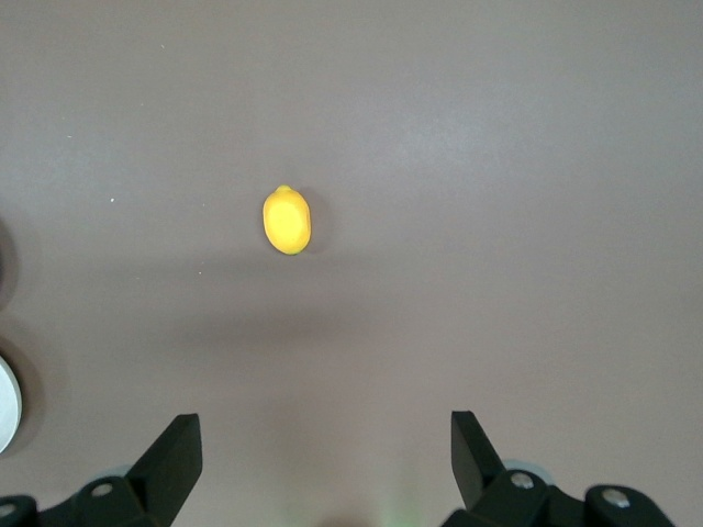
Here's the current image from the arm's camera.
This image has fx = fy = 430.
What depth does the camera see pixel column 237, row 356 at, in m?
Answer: Pixel column 237, row 356 has a depth from the camera of 0.634 metres.
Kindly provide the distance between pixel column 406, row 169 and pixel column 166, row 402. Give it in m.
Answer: A straight line from pixel column 406, row 169 to pixel column 166, row 402 would be 0.503 metres long.
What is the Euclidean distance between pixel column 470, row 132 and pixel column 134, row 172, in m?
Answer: From pixel column 470, row 132 to pixel column 134, row 172 it is 0.465 metres.
